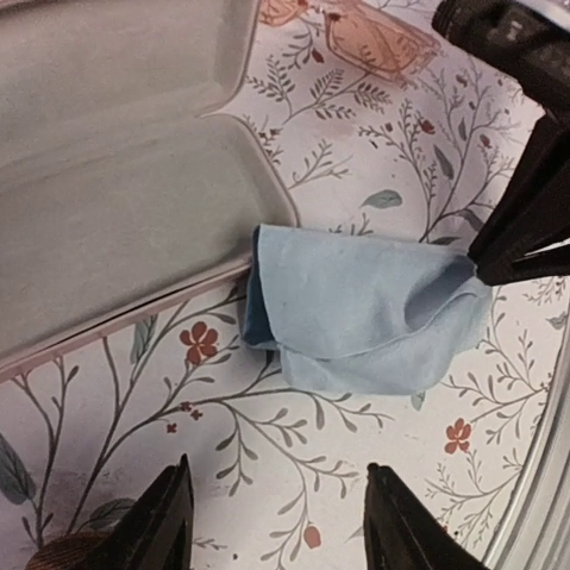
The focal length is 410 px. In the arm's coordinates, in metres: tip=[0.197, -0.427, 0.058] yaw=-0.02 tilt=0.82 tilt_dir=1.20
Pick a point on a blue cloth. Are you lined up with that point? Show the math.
Blue cloth: pixel (371, 315)
Going straight down, the gripper lands at: (231, 459)
Error right in the image ≈ 0.053 m
Error up in the image ≈ 0.055 m
Image right, in the arm's axes = (cos(yaw), sin(yaw)) = (cos(-0.02), sin(-0.02)) = (1.000, -0.020)
Image up, in the arm's axes = (-sin(yaw), cos(yaw)) = (0.020, 1.000)
Move = error right · image right + error up · image up = 0.053 · (1.000, -0.020) + 0.055 · (0.020, 1.000) = (0.054, 0.054) m
New position = tip + move = (0.197, -0.427) + (0.054, 0.054) = (0.251, -0.373) m
Distance to move = √(0.054² + 0.054²) = 0.076 m
Lined up (within 0.02 m)? 0.076 ≥ 0.02, so no
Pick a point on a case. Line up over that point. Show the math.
Case: pixel (79, 196)
Going straight down, the gripper lands at: (231, 459)
Error right in the image ≈ -0.066 m
Error up in the image ≈ 0.097 m
Image right, in the arm's axes = (cos(yaw), sin(yaw)) = (cos(-0.02), sin(-0.02)) = (1.000, -0.020)
Image up, in the arm's axes = (-sin(yaw), cos(yaw)) = (0.020, 1.000)
Move = error right · image right + error up · image up = -0.066 · (1.000, -0.020) + 0.097 · (0.020, 1.000) = (-0.064, 0.098) m
New position = tip + move = (0.197, -0.427) + (-0.064, 0.098) = (0.133, -0.329) m
Distance to move = √((-0.064)² + 0.098²) = 0.117 m
Lined up already (within 0.02 m)? 0.117 ≥ 0.02, so no
